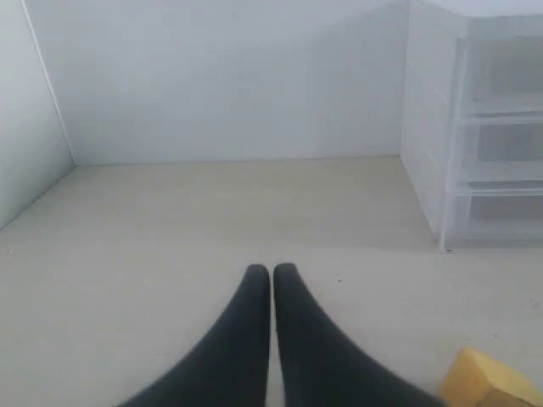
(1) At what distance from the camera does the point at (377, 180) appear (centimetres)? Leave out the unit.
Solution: 59.4
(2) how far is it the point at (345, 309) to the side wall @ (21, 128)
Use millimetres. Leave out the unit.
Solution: 521
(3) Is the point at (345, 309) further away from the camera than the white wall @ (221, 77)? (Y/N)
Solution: N
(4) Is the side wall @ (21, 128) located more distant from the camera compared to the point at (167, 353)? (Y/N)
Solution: Y
